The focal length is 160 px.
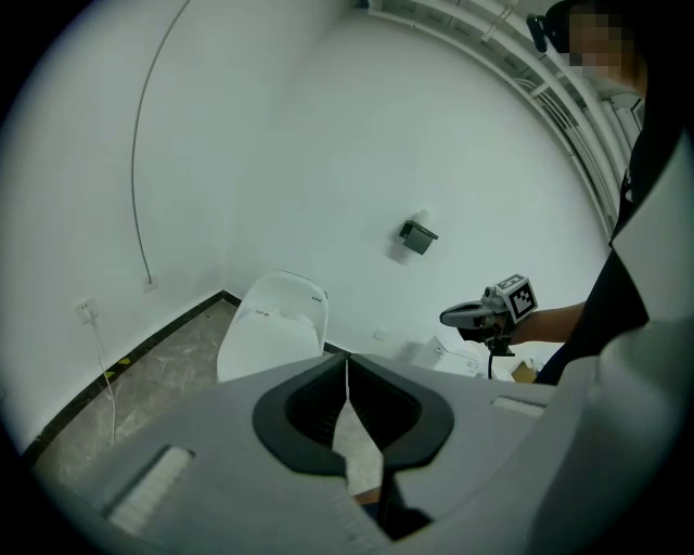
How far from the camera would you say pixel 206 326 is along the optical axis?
903mm

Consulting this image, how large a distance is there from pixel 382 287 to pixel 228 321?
1154mm

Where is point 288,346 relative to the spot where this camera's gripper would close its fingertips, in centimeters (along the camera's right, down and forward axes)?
(-24.9, 23.7, 51.3)

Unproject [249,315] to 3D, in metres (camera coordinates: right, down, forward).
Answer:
(-0.427, 0.176, 0.646)

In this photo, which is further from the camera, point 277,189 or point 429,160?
point 277,189

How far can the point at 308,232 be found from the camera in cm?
98.6

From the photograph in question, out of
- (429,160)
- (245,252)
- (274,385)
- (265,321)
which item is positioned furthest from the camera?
(245,252)

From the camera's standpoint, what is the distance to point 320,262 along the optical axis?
1039 millimetres

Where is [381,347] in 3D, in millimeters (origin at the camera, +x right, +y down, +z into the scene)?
(261, 557, 1200)

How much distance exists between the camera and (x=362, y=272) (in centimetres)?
103.7

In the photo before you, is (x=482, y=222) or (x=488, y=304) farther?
(x=482, y=222)

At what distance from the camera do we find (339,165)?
0.844 metres

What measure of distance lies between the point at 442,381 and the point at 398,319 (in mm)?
1139

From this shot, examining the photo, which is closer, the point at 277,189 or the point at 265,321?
the point at 265,321

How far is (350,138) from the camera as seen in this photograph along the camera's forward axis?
78.4 centimetres

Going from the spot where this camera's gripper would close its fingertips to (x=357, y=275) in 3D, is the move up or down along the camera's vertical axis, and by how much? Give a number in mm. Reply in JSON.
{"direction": "up", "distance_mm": 54}

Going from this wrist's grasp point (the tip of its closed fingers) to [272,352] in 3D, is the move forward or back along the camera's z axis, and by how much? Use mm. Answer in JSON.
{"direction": "forward", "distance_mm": 452}

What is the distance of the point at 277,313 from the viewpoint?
0.745m

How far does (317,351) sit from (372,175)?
970mm

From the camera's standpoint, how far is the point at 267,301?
745 millimetres

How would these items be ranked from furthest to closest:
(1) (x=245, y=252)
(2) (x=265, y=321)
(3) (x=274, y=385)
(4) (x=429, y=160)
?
1. (1) (x=245, y=252)
2. (4) (x=429, y=160)
3. (2) (x=265, y=321)
4. (3) (x=274, y=385)

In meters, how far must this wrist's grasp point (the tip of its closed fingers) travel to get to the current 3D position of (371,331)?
1.122

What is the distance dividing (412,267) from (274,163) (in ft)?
3.585

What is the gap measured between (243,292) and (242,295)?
3.6 centimetres

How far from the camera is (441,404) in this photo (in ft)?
0.140

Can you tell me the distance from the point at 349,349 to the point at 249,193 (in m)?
1.345

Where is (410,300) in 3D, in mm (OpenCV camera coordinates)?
(427, 170, 1066)
